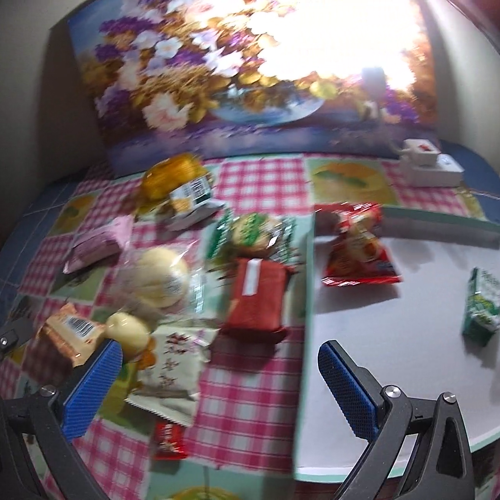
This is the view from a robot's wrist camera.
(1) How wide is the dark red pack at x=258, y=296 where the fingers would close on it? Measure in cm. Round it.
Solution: 4 centimeters
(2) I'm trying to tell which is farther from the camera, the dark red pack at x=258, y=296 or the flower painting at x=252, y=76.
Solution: the flower painting
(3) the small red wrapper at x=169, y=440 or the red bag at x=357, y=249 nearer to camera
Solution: the small red wrapper
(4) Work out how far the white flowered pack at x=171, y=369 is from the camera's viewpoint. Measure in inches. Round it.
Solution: 7 inches
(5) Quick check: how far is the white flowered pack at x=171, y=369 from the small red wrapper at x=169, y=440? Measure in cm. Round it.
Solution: 6 centimeters
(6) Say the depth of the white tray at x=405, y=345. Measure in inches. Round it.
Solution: 6 inches
